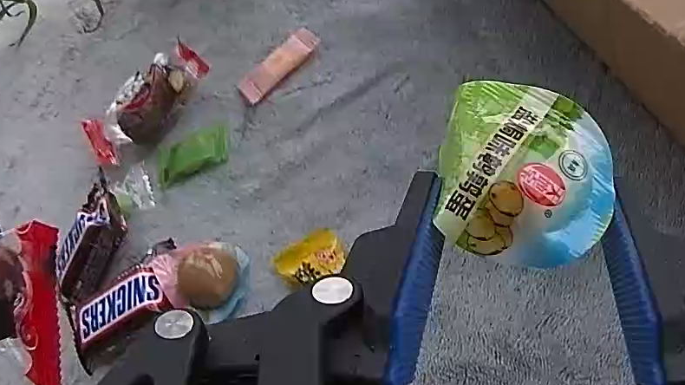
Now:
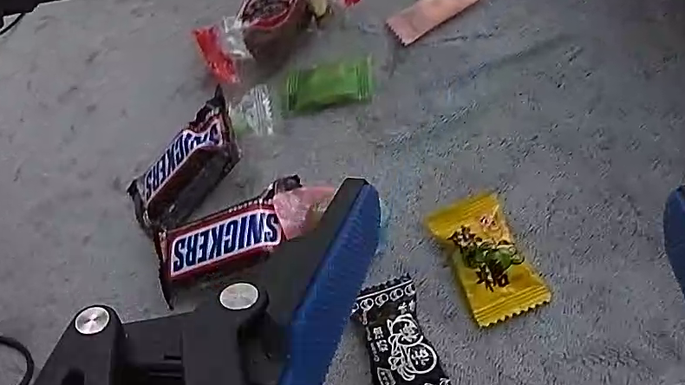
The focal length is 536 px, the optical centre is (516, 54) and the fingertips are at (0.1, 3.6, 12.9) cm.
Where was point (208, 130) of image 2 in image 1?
[97, 210]
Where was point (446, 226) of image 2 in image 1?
[291, 265]
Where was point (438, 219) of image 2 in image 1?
[284, 260]
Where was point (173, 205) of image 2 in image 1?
[80, 282]
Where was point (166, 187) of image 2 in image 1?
[72, 266]
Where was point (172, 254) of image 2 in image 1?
[80, 323]
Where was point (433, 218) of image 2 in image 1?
[280, 259]
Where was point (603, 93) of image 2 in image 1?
[428, 116]
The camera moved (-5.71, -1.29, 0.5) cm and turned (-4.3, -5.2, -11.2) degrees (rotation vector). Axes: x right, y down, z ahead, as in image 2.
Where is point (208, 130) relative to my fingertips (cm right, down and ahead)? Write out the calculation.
Same point in image 1: (97, 210)
Lens distortion: too large to triangulate
Depth ≈ 20.6 cm
Right of the camera ≈ -13.6 cm
Down from the camera ≈ 3.3 cm
Offset = (right, down, depth) - fingertips = (-13.6, 3.3, 20.6) - (0.1, 3.6, 12.9) = (-13.7, -0.3, 7.7) cm
Between the fingers? no
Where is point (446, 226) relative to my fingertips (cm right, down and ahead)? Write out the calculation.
Same point in image 1: (291, 265)
Lens distortion: too large to triangulate
Depth ≈ 19.2 cm
Right of the camera ≈ -2.6 cm
Down from the camera ≈ 6.4 cm
Offset = (right, down, depth) - fingertips = (-2.6, 6.4, 19.2) - (0.1, 3.6, 12.9) = (-2.7, 2.8, 6.3) cm
Between the fingers? no
